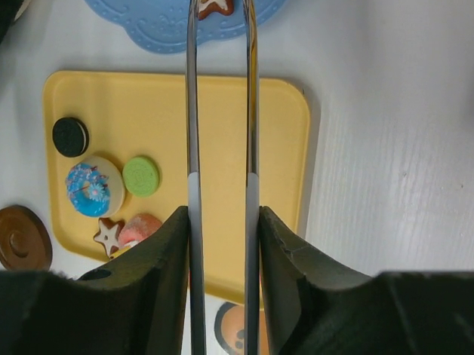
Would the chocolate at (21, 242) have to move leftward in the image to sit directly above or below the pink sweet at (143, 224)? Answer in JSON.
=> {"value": "no"}
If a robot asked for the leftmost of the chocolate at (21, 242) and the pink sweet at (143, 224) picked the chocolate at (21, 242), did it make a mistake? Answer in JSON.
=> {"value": "no"}
